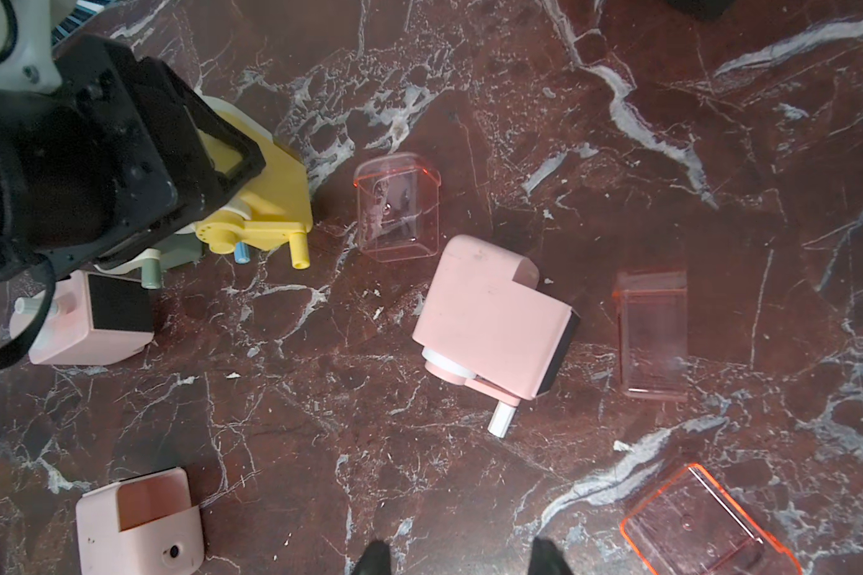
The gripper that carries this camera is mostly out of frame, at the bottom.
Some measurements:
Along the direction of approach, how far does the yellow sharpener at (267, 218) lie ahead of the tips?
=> 203 mm
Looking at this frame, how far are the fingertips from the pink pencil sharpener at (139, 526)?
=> 322 mm
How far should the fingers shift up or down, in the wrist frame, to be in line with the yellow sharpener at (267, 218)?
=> 24 mm up
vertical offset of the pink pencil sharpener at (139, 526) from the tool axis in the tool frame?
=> 170 mm down
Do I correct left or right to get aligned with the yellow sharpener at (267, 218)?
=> left
